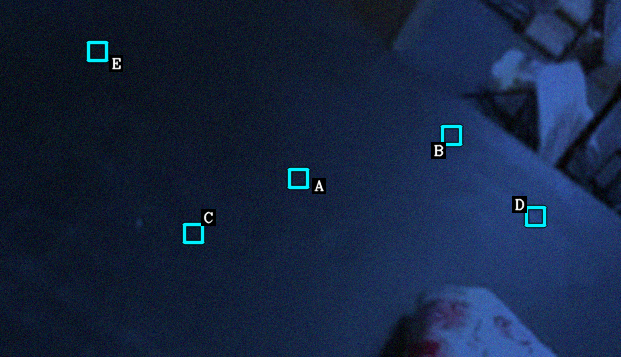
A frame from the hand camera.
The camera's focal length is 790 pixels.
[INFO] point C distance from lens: 27.5 centimetres
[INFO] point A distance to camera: 34.9 centimetres
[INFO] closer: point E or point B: Point E
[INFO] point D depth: 47.8 centimetres
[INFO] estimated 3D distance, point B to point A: 19.3 centimetres
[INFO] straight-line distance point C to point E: 10.9 centimetres
